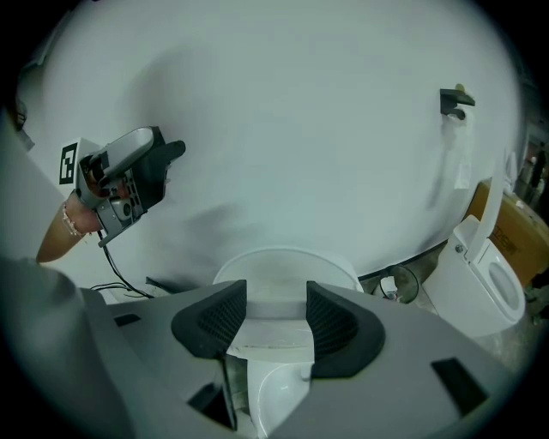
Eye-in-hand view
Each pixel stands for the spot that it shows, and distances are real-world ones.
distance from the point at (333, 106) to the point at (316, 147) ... 11.5 centimeters
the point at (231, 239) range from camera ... 47.5 centimeters
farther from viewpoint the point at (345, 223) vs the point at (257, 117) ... the point at (345, 223)
